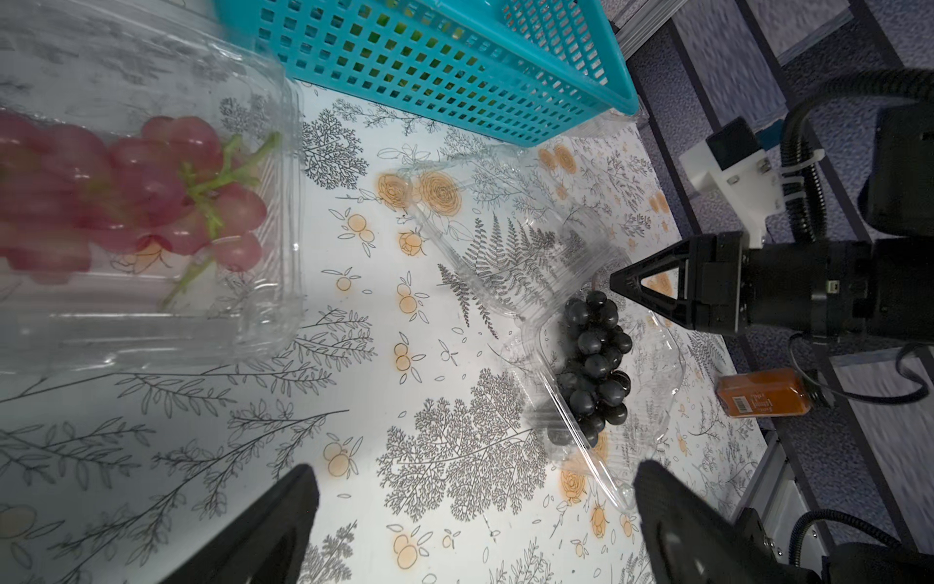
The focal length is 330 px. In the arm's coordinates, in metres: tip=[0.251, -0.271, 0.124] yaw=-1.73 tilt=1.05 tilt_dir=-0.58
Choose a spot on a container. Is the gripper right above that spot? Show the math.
Container: pixel (105, 65)
Where the gripper would land: (353, 468)
Error right in the picture ≈ -0.152 m
Error up in the picture ≈ 0.172 m
Picture right, in the arm's axes = (cos(yaw), sin(yaw)) = (cos(-1.73), sin(-1.73)) = (-0.159, -0.987)
Picture up, in the arm's axes = (-sin(yaw), cos(yaw)) = (0.987, -0.159)
Move = error right * picture right + error up * picture up = -0.152 * (-0.159, -0.987) + 0.172 * (0.987, -0.159) = (0.194, 0.123) m
Target = tip + move = (0.251, -0.271) + (0.194, 0.123) = (0.445, -0.148) m
Distance to move = sqrt(0.194^2 + 0.123^2) = 0.230 m
Lined up (within 0.02 m)? 0.230 >= 0.02, so no
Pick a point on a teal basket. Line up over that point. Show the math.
Teal basket: pixel (511, 69)
Where the gripper would land: (353, 468)
Error right in the picture ≈ 0.048 m
Error up in the picture ≈ 0.240 m
Picture right, in the arm's axes = (cos(yaw), sin(yaw)) = (cos(-1.73), sin(-1.73)) = (-0.159, -0.987)
Picture up, in the arm's axes = (-sin(yaw), cos(yaw)) = (0.987, -0.159)
Move = error right * picture right + error up * picture up = 0.048 * (-0.159, -0.987) + 0.240 * (0.987, -0.159) = (0.229, -0.086) m
Target = tip + move = (0.251, -0.271) + (0.229, -0.086) = (0.480, -0.357) m
Distance to move = sqrt(0.229^2 + (-0.086)^2) = 0.245 m
Lined up before the move (within 0.02 m)? 0.245 >= 0.02, so no
